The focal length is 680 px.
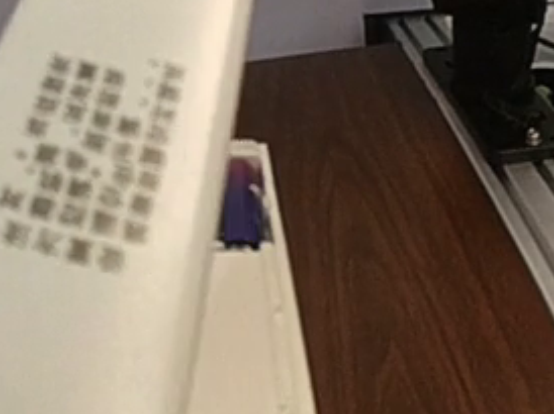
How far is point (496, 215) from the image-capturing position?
40.1 cm

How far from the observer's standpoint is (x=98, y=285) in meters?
0.060

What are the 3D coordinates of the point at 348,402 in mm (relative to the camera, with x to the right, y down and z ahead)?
(33, 88, 297)

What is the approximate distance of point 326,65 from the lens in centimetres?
62.6

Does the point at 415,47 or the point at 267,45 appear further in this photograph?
the point at 267,45

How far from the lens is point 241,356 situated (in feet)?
0.324

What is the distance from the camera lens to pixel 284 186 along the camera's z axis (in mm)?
459

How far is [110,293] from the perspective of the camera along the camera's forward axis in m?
0.060

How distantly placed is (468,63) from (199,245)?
0.470 metres

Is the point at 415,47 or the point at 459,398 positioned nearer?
the point at 459,398

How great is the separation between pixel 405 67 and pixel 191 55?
554 mm

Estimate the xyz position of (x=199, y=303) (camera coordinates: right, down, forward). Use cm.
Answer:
(-0.7, 0.9, 6.4)

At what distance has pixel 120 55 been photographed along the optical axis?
0.242 feet

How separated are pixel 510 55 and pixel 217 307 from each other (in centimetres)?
42.9

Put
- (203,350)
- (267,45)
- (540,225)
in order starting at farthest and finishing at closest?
1. (267,45)
2. (540,225)
3. (203,350)

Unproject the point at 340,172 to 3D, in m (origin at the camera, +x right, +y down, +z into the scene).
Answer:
(0.044, -0.023, 0.466)

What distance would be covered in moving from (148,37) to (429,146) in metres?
0.422

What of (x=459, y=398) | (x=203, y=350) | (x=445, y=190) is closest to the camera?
(x=203, y=350)

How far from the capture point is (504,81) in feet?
1.602

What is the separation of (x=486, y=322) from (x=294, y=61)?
1.272 ft

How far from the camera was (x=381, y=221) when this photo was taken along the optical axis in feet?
1.346

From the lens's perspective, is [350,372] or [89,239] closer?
[89,239]
